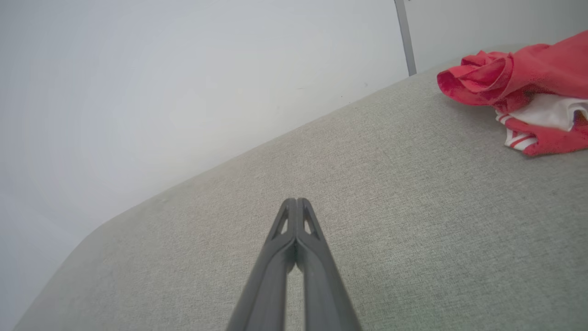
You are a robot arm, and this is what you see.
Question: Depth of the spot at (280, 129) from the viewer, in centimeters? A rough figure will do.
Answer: 62 cm

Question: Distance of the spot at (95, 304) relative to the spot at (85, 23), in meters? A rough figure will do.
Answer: 0.56 m

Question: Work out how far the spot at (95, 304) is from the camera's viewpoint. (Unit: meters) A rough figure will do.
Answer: 0.30 m

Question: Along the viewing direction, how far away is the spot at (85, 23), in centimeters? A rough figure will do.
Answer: 46 cm

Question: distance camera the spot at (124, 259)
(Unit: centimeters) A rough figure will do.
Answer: 34 cm

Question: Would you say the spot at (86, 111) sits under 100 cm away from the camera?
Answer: yes

